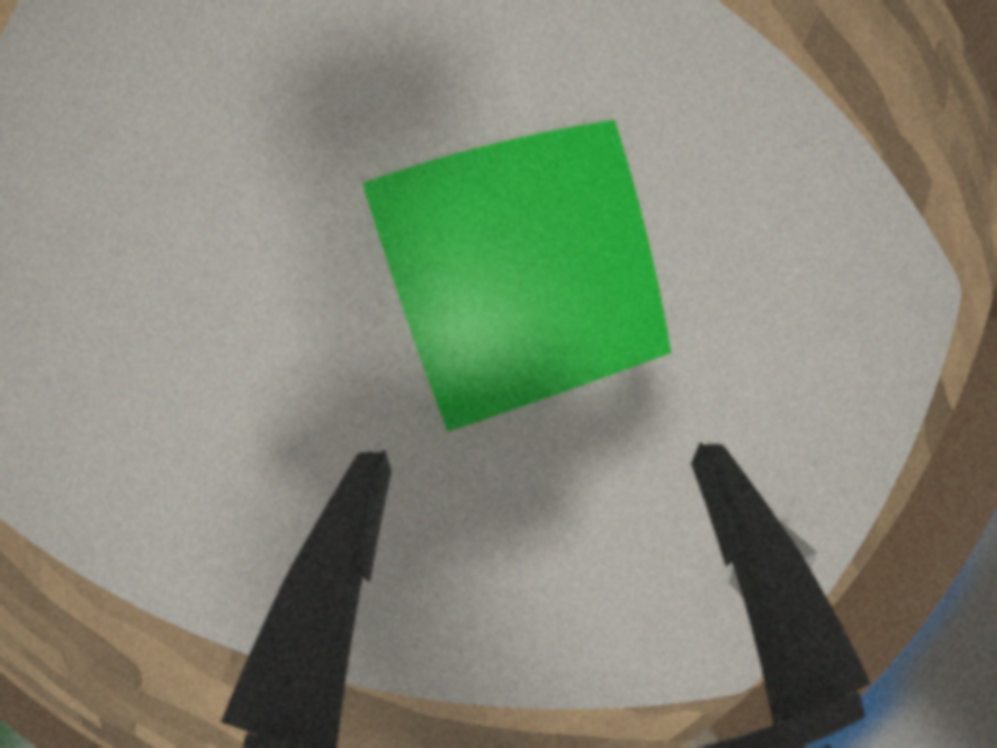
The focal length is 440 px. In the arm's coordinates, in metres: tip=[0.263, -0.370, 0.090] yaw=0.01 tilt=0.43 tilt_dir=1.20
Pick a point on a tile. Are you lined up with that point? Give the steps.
Tile: at (520, 267)
Going straight down, the gripper lands at: (515, 407)
Gap right in the picture ≈ 0.001 m
Gap up in the picture ≈ 0.046 m
Picture right, in the arm's axes = (cos(yaw), sin(yaw)) = (cos(0.01), sin(0.01)) = (1.000, 0.010)
Picture up, in the arm's axes = (-sin(yaw), cos(yaw)) = (-0.010, 1.000)
Move = gap right * picture right + gap up * picture up = 0.001 * (1.000, 0.010) + 0.046 * (-0.010, 1.000) = (0.001, 0.046) m
Goal = tip + move = (0.263, -0.370) + (0.001, 0.046) = (0.264, -0.324) m
Distance to move = sqrt(0.001^2 + 0.046^2) = 0.046 m
Lined up (within 0.02 m)? 0.046 >= 0.02, so no
